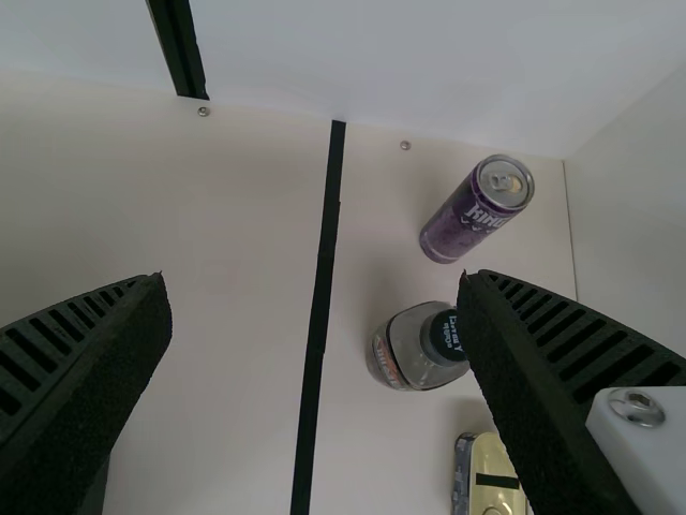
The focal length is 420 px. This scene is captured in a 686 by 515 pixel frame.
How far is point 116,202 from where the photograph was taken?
46.2cm

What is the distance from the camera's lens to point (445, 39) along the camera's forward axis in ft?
1.36

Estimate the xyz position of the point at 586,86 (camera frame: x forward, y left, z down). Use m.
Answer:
(0.454, -0.265, -0.186)

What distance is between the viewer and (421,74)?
0.46m

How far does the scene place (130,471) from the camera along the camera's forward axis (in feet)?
1.25

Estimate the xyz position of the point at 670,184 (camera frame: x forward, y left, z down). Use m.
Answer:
(0.410, -0.322, -0.072)

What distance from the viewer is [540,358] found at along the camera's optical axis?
0.255 feet

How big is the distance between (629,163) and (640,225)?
0.248 ft

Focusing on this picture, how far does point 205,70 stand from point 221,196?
0.14m

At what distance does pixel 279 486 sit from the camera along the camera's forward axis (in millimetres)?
396

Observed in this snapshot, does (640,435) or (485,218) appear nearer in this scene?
(640,435)

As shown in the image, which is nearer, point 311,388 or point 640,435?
point 640,435

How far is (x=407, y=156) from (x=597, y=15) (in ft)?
0.78

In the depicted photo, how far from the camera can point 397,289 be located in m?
0.48

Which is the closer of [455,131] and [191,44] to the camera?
[191,44]

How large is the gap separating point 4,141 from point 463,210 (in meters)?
0.50

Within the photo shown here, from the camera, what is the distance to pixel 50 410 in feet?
0.22
